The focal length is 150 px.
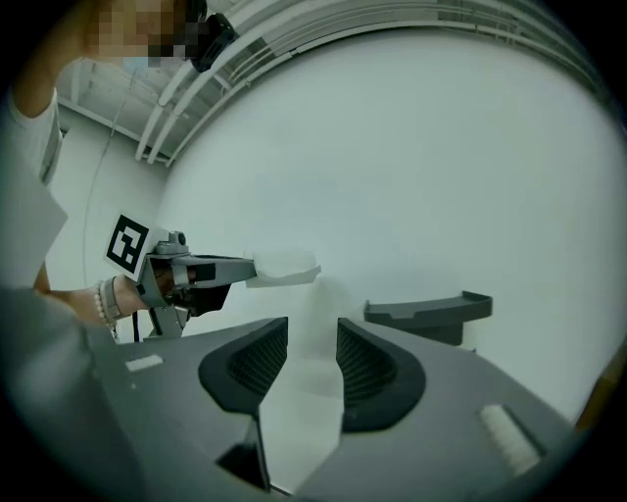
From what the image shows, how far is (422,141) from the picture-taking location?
202 millimetres

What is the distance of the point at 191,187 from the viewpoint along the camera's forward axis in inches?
24.72

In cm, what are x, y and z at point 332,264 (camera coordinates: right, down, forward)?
(3.3, 2.6, 24.4)

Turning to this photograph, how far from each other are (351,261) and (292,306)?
136 mm

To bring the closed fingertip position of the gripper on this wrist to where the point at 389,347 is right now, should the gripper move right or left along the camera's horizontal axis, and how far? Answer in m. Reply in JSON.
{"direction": "right", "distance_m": 0.044}

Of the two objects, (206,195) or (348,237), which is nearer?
(348,237)

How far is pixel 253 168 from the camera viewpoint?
394mm

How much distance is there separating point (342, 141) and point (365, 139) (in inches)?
2.01

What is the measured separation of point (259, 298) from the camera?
0.30 m

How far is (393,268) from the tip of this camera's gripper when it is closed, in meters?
0.16

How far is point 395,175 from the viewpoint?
0.720 feet

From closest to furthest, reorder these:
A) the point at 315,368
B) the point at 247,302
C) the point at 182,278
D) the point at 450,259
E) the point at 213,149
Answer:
the point at 182,278
the point at 450,259
the point at 315,368
the point at 247,302
the point at 213,149

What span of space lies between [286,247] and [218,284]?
15.7 centimetres

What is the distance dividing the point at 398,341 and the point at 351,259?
17.2 cm

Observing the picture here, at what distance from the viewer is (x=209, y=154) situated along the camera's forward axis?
628 millimetres

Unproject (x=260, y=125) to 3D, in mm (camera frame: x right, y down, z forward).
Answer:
(-199, -465, 446)

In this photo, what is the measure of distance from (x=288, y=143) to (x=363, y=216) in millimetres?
297

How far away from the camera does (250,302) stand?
12.24 inches

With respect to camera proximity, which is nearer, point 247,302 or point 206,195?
point 247,302

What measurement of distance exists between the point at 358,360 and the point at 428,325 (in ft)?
0.36

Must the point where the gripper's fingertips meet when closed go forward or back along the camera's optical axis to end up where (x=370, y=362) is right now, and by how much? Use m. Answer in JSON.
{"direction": "back", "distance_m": 0.041}

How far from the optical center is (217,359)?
0.04 metres

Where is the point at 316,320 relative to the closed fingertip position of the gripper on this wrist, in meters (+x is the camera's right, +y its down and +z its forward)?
(0.014, 0.069, 0.131)

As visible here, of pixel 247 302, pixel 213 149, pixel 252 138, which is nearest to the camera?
pixel 247 302

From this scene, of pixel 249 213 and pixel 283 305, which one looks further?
pixel 249 213

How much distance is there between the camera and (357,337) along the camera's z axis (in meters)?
0.08

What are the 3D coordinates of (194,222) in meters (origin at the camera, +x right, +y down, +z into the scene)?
(-0.491, -0.109, 0.514)
